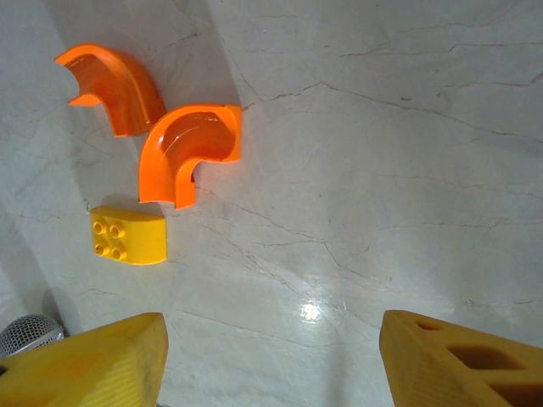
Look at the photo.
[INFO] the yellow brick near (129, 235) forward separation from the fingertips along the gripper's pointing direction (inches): 5
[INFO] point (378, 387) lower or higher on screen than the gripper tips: lower
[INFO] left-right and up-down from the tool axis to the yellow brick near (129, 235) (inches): 4 to the left and 2 down
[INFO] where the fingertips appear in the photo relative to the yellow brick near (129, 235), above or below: below
